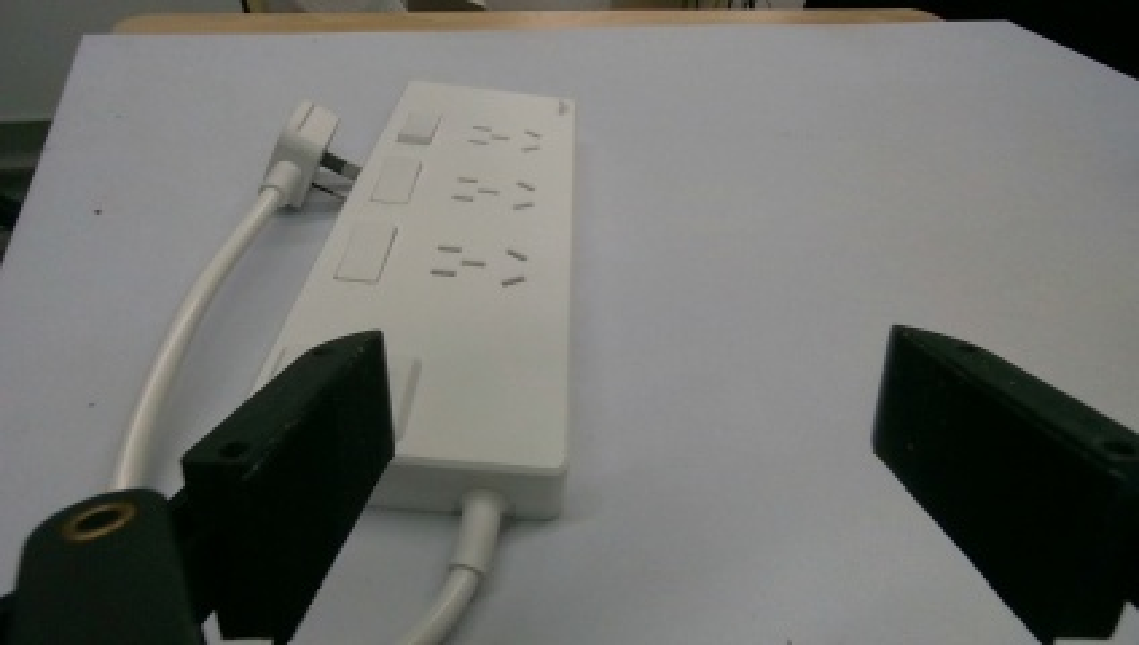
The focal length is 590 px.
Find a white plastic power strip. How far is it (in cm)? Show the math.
Location: (441, 270)
Edge pixels: (303, 287), (569, 307)
Apparent span = √((569 - 303)² + (307 - 287)²) = 267 px
Real span ≈ 8.4 cm
Distance from the camera = focal length × real span / apparent span = 590 × 8.4 / 267 = 18.6 cm
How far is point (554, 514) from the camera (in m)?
0.16
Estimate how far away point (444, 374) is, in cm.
16.7
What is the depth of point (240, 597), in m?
0.06
